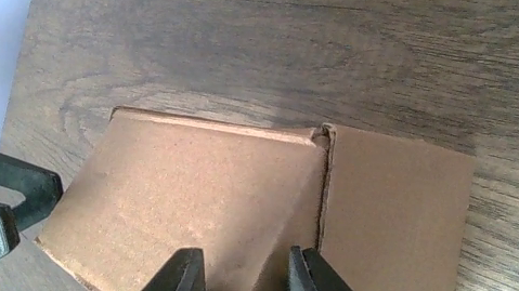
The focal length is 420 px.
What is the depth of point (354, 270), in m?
0.11
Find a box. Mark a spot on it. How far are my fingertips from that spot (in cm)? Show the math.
Where the fingertips would meet: pixel (246, 272), depth: about 9.5 cm
Box: pixel (170, 182), depth: about 12.8 cm
Forward = object depth - fingertip depth = 12.8 - 9.5 = 3.3 cm
Right of the fingertips: about -2.2 cm
Down from the fingertips: about -1.6 cm
Total distance = sqrt(forward^2 + right^2 + down^2) = sqrt(3.3^2 + (-2.2)^2 + (-1.6)^2) = 4.3 cm
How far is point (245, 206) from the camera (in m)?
0.10
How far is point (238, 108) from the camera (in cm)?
27.2
